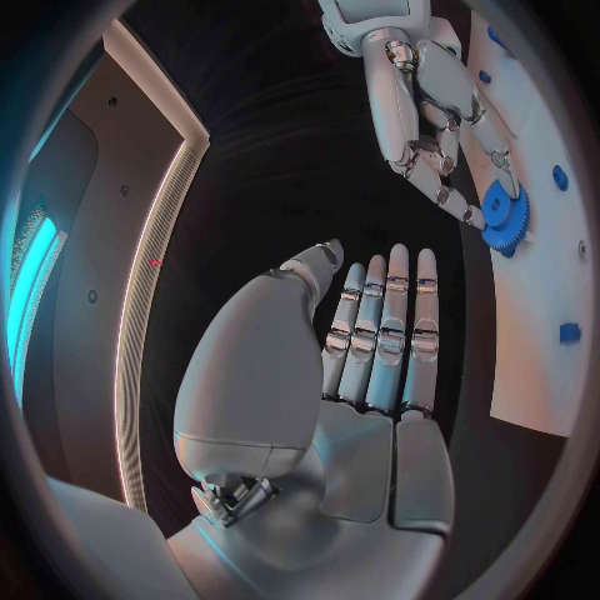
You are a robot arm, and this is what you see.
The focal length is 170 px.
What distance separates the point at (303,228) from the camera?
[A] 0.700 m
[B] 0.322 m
A

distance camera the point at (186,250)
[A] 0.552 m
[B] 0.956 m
B

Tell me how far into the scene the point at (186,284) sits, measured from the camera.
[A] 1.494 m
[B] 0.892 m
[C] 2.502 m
B

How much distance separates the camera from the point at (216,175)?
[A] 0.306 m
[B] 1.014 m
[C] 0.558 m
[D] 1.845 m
B

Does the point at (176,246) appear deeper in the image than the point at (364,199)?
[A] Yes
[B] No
A

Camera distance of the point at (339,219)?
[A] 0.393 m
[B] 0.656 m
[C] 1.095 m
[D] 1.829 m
B

